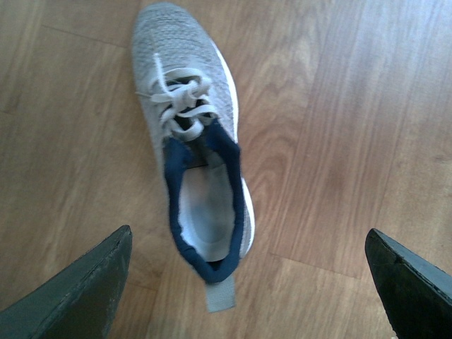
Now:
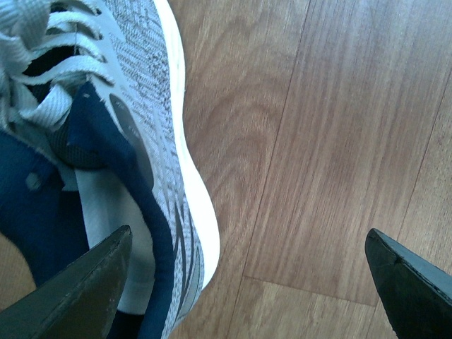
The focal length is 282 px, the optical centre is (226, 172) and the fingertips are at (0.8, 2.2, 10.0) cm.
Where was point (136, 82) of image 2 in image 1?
[223, 118]
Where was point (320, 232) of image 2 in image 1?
[322, 223]
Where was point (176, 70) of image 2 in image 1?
[235, 113]
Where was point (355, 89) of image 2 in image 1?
[344, 129]
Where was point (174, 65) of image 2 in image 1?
[235, 109]
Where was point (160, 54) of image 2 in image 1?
[230, 103]
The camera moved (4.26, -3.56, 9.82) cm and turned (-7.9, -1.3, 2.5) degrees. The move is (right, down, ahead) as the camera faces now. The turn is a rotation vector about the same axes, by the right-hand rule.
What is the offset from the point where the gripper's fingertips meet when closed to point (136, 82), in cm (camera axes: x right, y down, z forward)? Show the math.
Match in image 1: (223, 118)
Lens distortion: small
With the camera's turn undone = (223, 118) rotated by (7.9, 1.3, -2.5) degrees = (226, 76)
Parallax in x = 226 - 136 = 90 px
Pixels from centre = 226 - 226 = 0 px
Depth = (focal length * move right - pixels from centre * move ahead) / parallax = (282 * 4.26 - 0 * 9.82) / 90 = (1201.32 - 0) / 90 = 1201.32 / 90 = 13.3 cm
Right of the camera = (x - centre x) * depth / focal length = (136 - 226) * 13.3 / 282 = -4.2 cm
Down from the camera = (y - centre y) * depth / focal length = (82 - 172) * 13.3 / 282 = -4.2 cm
From the fingertips = (right, down, depth) - fingertips = (-4.2, -4.2, 13.3) - (0.8, 2.2, 10.0) = (-5.0, -6.4, 3.3) cm
Between the fingers? no
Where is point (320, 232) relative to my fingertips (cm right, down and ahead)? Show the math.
Match in image 1: (322, 223)
Lens distortion: small
With the camera's turn undone = (322, 223) rotated by (7.9, 1.3, -2.5) degrees = (329, 180)
Parallax in y = 180 - 232 = -52 px
Pixels from centre = 180 - 172 = 8 px
Depth = (focal length * move down - pixels from centre * move ahead) / parallax = (282 * (-3.56) - 8 * 9.82) / (-52) = (-1003.92 - 78.56) / (-52) = -1082.48 / (-52) = 20.8 cm
Right of the camera = (x - centre x) * depth / focal length = (320 - 226) * 20.8 / 282 = 6.9 cm
Down from the camera = (y - centre y) * depth / focal length = (232 - 172) * 20.8 / 282 = 4.4 cm
From the fingertips = (right, down, depth) - fingertips = (6.9, 4.4, 20.8) - (0.8, 2.2, 10.0) = (6.1, 2.2, 10.8) cm
Between the fingers? no
